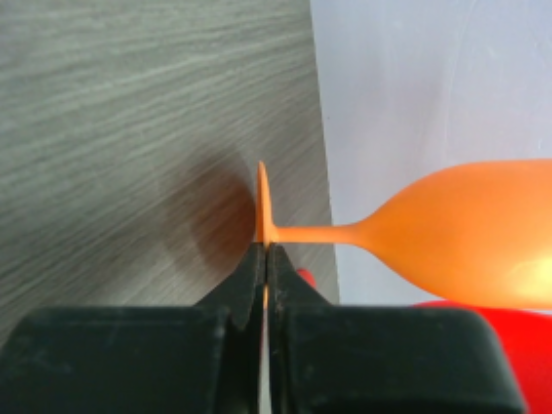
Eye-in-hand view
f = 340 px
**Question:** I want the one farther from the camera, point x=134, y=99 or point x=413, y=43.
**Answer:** Point x=413, y=43.

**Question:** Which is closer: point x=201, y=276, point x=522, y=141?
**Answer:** Point x=201, y=276.

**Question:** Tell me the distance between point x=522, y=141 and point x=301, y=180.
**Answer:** 17.7 cm.

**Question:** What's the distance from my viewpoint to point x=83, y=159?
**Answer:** 11.7 cm.

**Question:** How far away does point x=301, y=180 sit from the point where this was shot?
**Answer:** 25.5 cm.

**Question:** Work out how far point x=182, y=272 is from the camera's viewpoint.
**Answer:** 16.3 cm.

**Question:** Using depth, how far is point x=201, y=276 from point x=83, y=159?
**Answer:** 8.3 cm.

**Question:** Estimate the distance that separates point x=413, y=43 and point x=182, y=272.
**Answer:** 24.7 cm.

